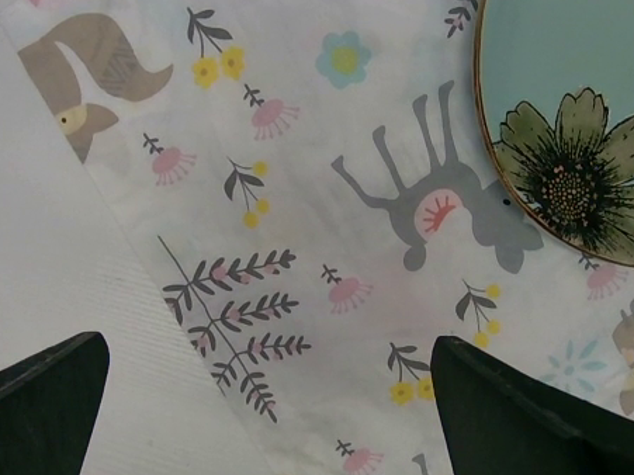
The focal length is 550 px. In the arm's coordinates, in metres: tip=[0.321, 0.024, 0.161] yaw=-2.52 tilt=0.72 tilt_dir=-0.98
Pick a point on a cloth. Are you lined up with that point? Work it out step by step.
Cloth: pixel (259, 97)
Spot straight below the gripper: (274, 270)
Gap right in the picture ≈ -0.008 m
Gap up in the picture ≈ 0.087 m
Picture right, in the arm's axes = (cos(yaw), sin(yaw)) = (cos(-2.52), sin(-2.52)) = (-0.813, -0.582)
Picture up, in the arm's axes = (-sin(yaw), cos(yaw)) = (0.582, -0.813)
Move = gap right × picture right + gap up × picture up = -0.008 × (-0.813, -0.582) + 0.087 × (0.582, -0.813) = (0.057, -0.066) m
Goal = tip + move = (0.321, 0.024) + (0.057, -0.066) = (0.378, -0.042) m
Length of the move = √(0.057² + (-0.066)²) = 0.087 m
Lined up (within 0.02 m)? 0.087 ≥ 0.02, so no
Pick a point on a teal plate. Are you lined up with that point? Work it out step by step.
Teal plate: pixel (609, 62)
Spot straight below the gripper: (274, 270)
Gap right in the picture ≈ 0.163 m
Gap up in the picture ≈ 0.104 m
Picture right, in the arm's axes = (cos(yaw), sin(yaw)) = (cos(-2.52), sin(-2.52)) = (-0.813, -0.582)
Picture up, in the arm's axes = (-sin(yaw), cos(yaw)) = (0.582, -0.813)
Move = gap right × picture right + gap up × picture up = 0.163 × (-0.813, -0.582) + 0.104 × (0.582, -0.813) = (-0.072, -0.179) m
Goal = tip + move = (0.321, 0.024) + (-0.072, -0.179) = (0.249, -0.155) m
Length of the move = √((-0.072)² + (-0.179)²) = 0.193 m
Lined up (within 0.02 m)? 0.193 ≥ 0.02, so no
